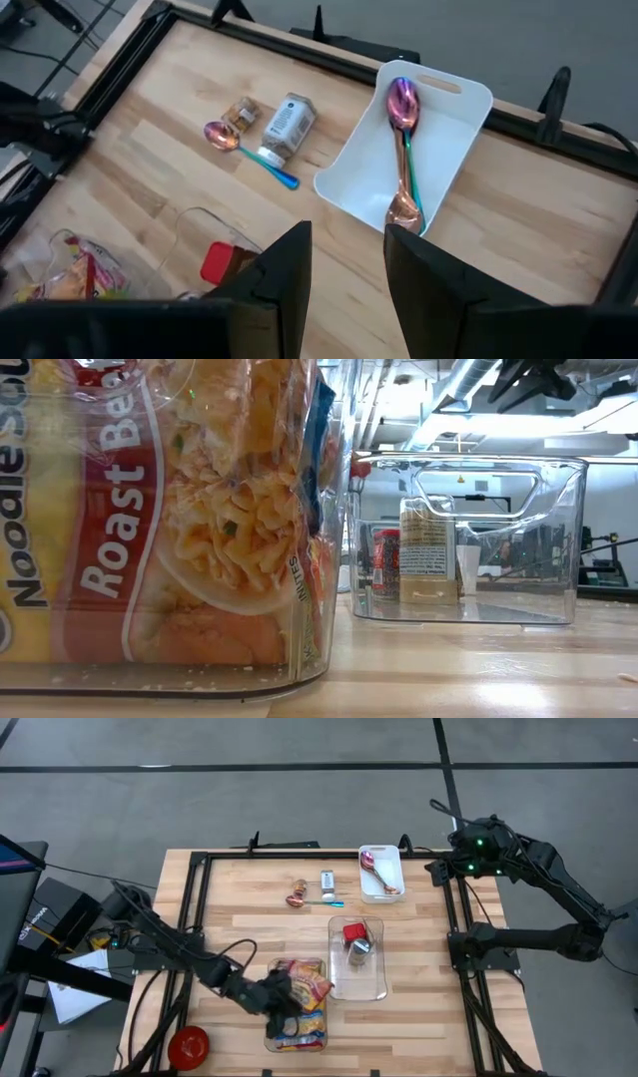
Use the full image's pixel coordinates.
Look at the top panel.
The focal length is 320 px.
The camera sees the spoon located at [284, 179] at a depth of 48.4 cm.
The physical length of the spice jar located at [284, 121] comes to roughly 10.5 cm.
A grasp on the spice jar located at [284, 121] requires a jaw opening of about 5.6 cm.
